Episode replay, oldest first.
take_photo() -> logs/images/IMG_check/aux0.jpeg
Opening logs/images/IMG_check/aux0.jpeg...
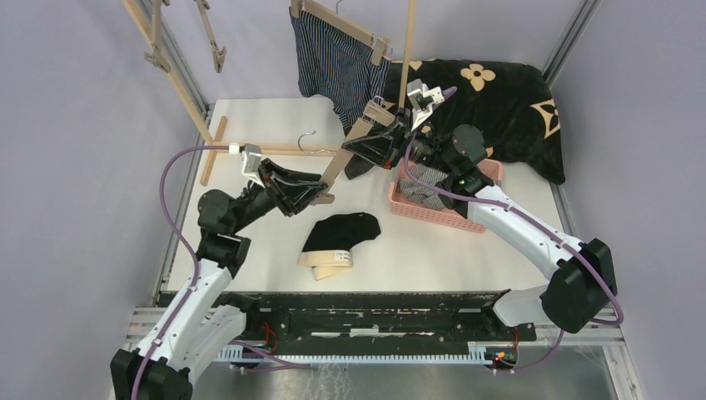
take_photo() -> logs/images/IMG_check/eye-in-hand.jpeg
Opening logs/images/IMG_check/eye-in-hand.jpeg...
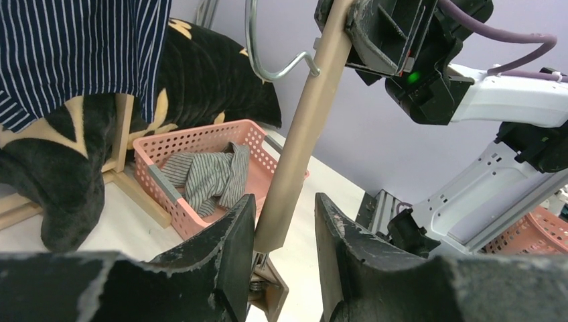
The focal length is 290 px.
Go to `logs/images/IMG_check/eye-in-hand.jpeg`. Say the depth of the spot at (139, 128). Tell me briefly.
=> That's 48.2 centimetres.
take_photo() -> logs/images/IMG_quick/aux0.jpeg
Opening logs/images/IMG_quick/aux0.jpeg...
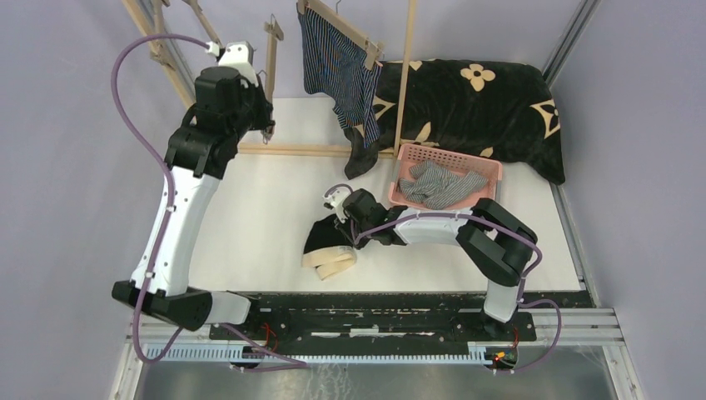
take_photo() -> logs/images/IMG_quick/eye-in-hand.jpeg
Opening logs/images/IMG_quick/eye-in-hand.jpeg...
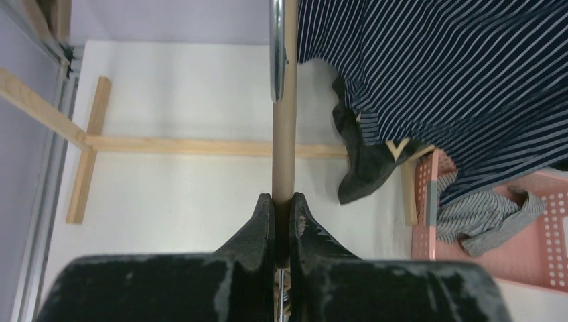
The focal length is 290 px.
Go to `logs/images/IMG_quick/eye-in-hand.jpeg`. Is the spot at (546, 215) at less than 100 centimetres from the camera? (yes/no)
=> Yes.
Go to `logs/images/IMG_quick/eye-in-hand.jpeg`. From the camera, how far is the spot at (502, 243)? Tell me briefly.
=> It's roughly 53.7 centimetres from the lens.
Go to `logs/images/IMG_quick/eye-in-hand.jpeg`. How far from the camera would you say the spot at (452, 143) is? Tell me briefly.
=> Maybe 31.2 centimetres.
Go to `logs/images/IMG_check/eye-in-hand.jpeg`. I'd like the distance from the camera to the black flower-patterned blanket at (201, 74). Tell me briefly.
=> About 58.3 centimetres from the camera.
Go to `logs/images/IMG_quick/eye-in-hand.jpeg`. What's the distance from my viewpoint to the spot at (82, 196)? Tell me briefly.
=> Estimated at 48.0 centimetres.
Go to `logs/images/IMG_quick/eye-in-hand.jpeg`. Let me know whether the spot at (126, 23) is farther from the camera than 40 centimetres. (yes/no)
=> Yes.
